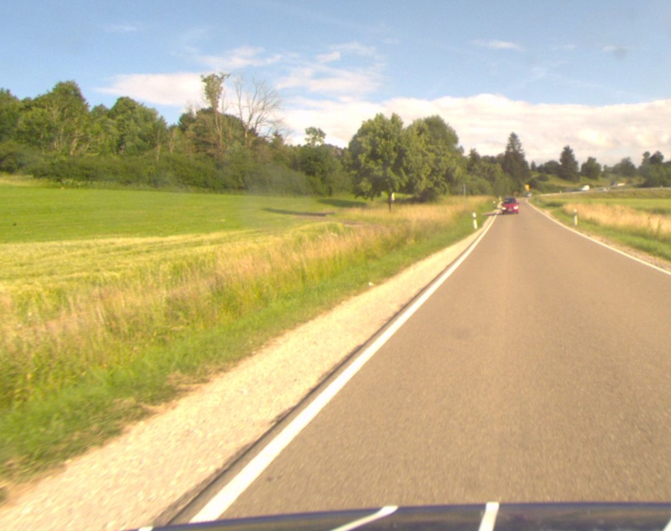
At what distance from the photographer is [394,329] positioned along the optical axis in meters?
8.28

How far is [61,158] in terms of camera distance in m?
82.6

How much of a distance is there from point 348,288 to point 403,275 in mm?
3234

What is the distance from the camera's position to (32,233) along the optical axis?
132 feet

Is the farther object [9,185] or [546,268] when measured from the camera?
[9,185]

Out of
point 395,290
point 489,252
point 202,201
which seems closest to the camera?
point 395,290

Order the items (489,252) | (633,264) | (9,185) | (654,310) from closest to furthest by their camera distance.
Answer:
1. (654,310)
2. (633,264)
3. (489,252)
4. (9,185)

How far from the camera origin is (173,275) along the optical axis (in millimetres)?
19600

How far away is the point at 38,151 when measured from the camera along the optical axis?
89321mm

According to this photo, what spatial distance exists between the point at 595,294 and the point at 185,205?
5651 centimetres

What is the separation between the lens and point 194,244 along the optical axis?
28688 millimetres

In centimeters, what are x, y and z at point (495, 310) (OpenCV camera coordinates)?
(263, 74, 917)

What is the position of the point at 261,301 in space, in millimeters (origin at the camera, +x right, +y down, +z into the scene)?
(-1274, 673, 12366)

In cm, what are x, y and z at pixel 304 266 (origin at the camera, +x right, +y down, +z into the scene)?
(-58, 2, 1483)

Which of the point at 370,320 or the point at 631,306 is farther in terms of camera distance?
the point at 370,320

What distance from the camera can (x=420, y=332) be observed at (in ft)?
26.0

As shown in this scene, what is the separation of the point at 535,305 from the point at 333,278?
286 inches

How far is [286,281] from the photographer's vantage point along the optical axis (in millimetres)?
14053

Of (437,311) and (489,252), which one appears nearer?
(437,311)

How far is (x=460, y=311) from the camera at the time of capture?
931 cm

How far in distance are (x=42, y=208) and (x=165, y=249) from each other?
3349 cm

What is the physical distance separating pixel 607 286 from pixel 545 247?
1078cm

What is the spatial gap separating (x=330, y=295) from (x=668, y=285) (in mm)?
6796
